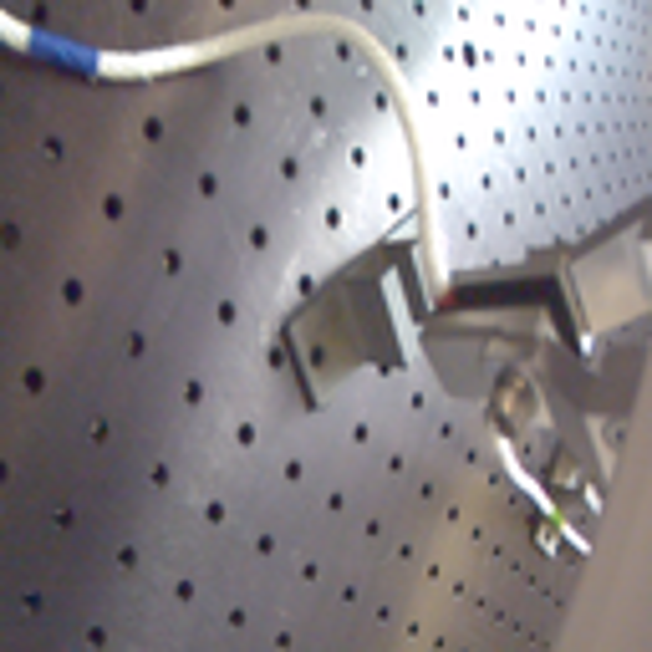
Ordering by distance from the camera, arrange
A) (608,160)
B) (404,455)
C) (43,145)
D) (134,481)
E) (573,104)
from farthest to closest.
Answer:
1. (608,160)
2. (573,104)
3. (404,455)
4. (134,481)
5. (43,145)

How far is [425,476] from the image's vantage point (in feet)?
0.84

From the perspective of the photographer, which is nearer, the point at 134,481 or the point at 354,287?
the point at 134,481

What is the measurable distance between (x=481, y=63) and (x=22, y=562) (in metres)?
0.28

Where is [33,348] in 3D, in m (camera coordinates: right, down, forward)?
(-0.093, 0.004, 0.150)

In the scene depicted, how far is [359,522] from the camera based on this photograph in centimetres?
23.2

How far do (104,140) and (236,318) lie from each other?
0.07 metres

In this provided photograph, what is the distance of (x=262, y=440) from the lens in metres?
0.20

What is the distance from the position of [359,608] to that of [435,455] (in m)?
0.07

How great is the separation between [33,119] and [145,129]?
42 mm

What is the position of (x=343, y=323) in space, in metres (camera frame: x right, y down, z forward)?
(0.005, -0.002, 0.219)

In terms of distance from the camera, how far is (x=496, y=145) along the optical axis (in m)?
0.28

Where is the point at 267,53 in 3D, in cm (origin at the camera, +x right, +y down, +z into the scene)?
(-2.6, -8.4, 20.4)

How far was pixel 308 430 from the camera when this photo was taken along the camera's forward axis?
0.703 feet

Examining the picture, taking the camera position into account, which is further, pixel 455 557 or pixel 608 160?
pixel 608 160

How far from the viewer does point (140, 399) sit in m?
0.17

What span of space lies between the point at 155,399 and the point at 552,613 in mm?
310

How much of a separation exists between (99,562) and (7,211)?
9.2 cm

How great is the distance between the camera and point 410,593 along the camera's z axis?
253 millimetres

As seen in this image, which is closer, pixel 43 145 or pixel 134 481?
pixel 43 145

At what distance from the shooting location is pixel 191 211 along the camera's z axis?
18.1 centimetres

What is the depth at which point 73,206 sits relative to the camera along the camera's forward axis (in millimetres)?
157

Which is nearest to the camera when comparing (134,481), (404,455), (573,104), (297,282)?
(134,481)
